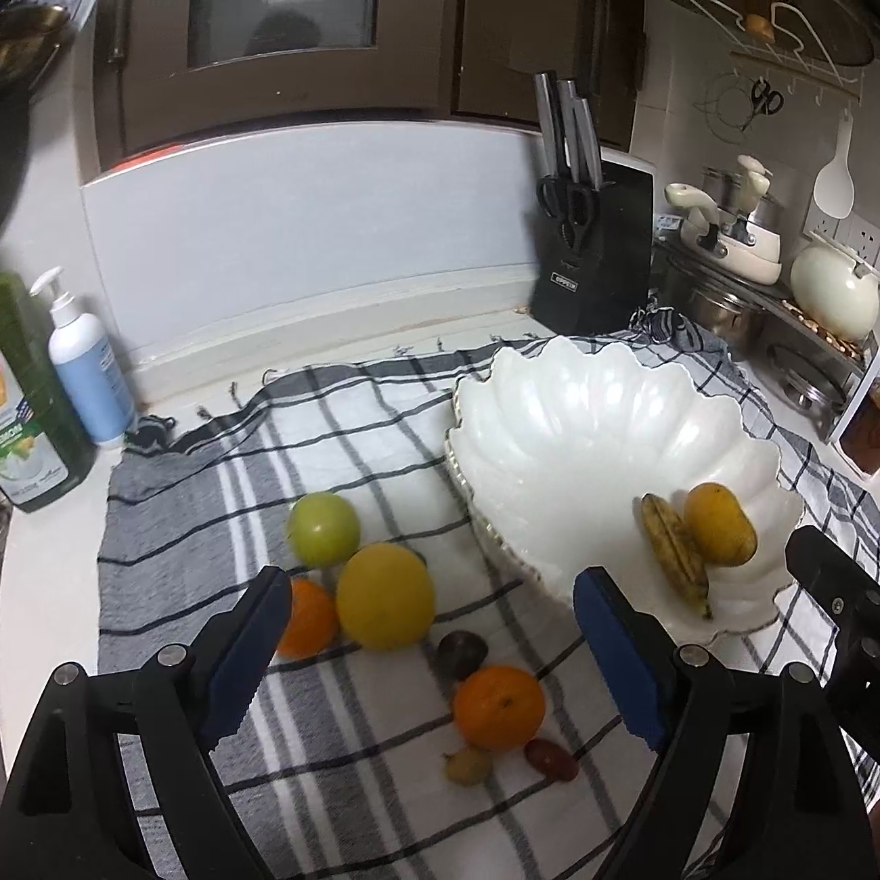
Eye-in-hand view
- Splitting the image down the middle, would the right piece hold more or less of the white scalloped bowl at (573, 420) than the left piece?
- more
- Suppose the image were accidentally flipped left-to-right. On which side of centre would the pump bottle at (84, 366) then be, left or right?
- right
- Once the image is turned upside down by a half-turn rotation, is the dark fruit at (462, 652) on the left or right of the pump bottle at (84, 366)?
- left
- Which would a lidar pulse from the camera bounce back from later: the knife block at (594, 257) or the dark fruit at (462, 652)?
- the knife block
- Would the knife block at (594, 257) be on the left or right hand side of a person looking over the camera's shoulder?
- right
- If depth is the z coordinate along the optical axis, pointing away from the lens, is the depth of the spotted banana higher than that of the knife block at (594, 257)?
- no
